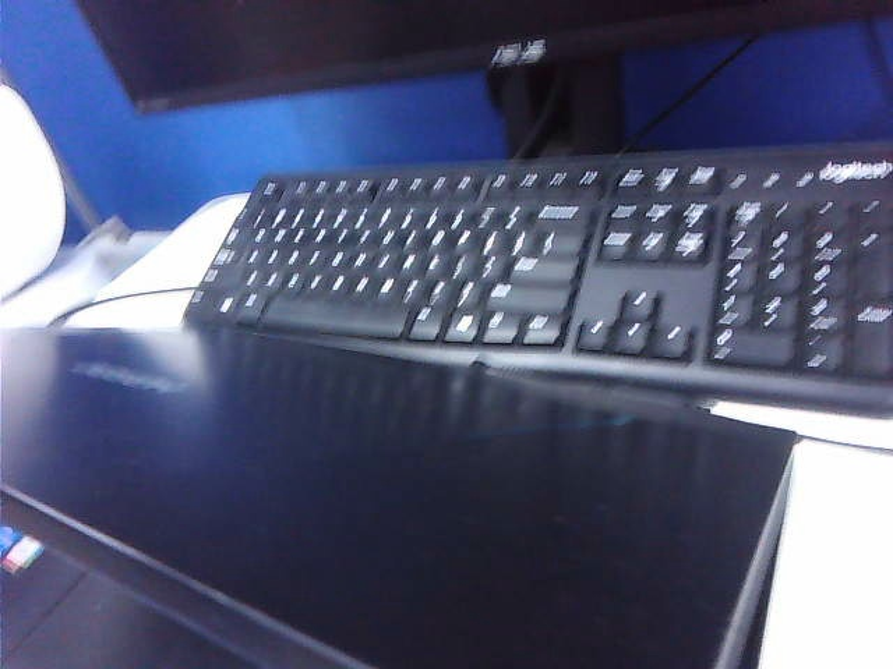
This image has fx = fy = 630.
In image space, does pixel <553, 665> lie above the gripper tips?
no
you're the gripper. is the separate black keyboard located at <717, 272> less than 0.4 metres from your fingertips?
yes
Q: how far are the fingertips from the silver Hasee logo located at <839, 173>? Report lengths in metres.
roughly 0.337 metres
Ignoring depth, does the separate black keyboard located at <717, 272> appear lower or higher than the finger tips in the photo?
higher
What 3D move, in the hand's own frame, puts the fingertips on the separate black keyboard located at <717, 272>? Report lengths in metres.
0.139 metres right; 0.062 metres down; 0.235 metres forward
